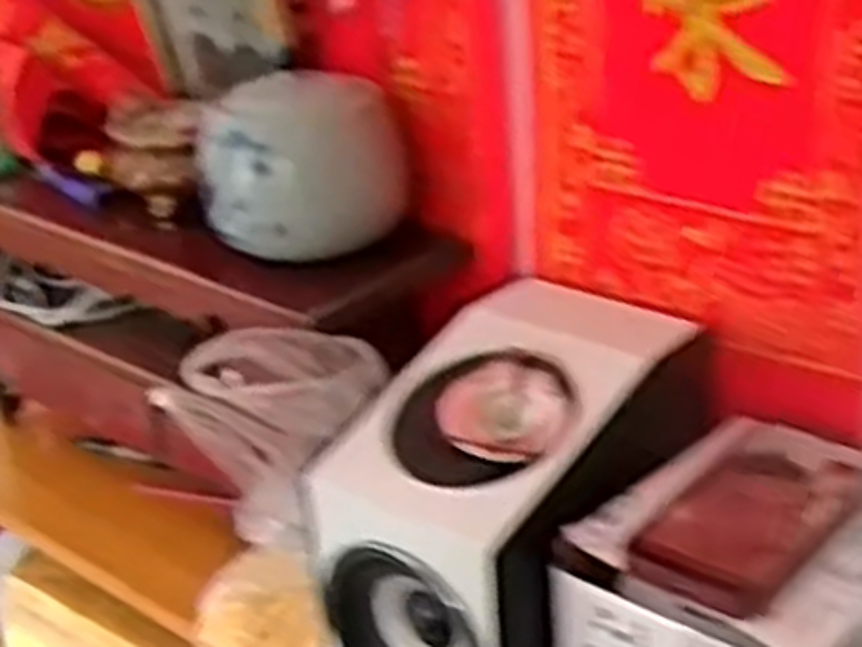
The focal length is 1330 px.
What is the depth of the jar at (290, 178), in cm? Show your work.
Edge pixels: (195, 162), (408, 162)
Physical size ≈ 13.7 cm
Size in the image = 408 − 195 = 213 px
Depth = focal length × physical size / size in the image = 1330 × 13.7 / 213 = 85.5 cm
